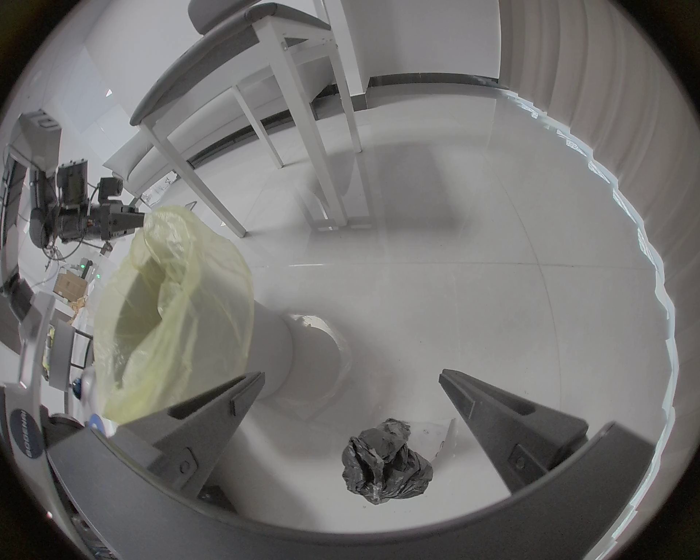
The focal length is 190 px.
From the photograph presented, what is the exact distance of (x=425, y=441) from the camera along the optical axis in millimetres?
220

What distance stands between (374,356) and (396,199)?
1.209 ft

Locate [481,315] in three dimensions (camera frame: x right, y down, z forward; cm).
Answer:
(22.7, 6.0, 28.1)

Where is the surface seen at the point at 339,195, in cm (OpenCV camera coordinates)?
(-2.2, -18.3, 38.8)

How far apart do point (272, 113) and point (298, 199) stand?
0.848 m

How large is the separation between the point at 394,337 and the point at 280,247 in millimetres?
350

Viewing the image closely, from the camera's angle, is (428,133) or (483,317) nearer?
(483,317)

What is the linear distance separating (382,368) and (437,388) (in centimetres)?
9.3

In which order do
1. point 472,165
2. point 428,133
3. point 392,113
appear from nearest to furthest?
point 472,165 → point 428,133 → point 392,113

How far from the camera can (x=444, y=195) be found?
0.420 metres

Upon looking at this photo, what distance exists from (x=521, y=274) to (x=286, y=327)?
1.546ft

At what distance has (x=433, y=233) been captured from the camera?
14.85 inches

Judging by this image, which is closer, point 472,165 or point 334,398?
point 334,398

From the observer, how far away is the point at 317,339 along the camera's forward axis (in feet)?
1.101

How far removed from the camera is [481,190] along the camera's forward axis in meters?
0.403

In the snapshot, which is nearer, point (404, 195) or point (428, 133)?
point (404, 195)

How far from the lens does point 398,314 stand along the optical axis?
32.0cm

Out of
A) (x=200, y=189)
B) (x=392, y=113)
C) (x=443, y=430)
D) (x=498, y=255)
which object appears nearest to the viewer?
(x=443, y=430)

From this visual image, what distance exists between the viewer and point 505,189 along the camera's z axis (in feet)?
1.269

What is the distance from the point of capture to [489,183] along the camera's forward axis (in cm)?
40.8

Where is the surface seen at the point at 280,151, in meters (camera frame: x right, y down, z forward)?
(-0.344, -0.638, 0.793)

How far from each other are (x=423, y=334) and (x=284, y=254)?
35.8cm

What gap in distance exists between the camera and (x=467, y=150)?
0.493 m
